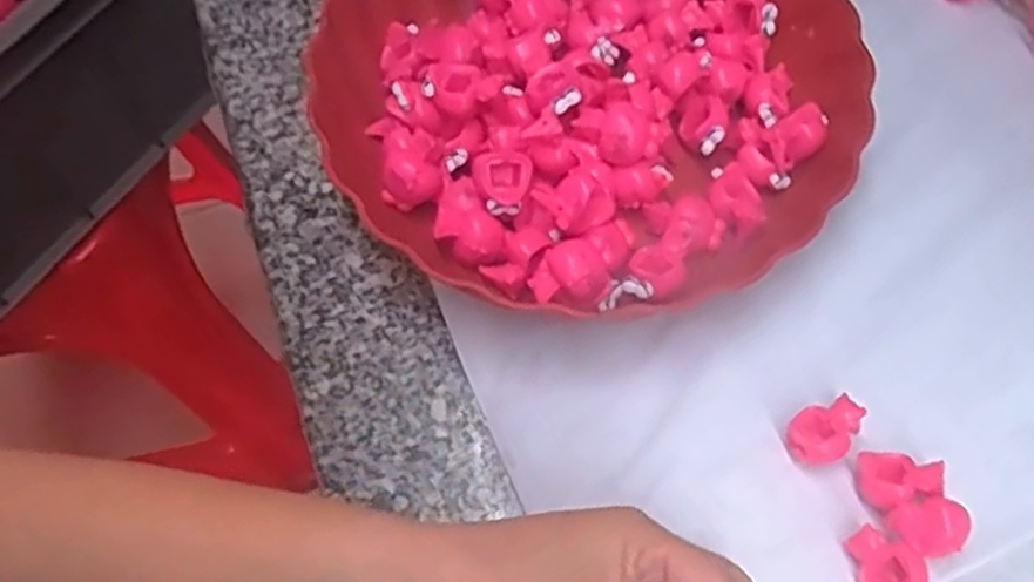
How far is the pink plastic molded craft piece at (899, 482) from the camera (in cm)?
33.9
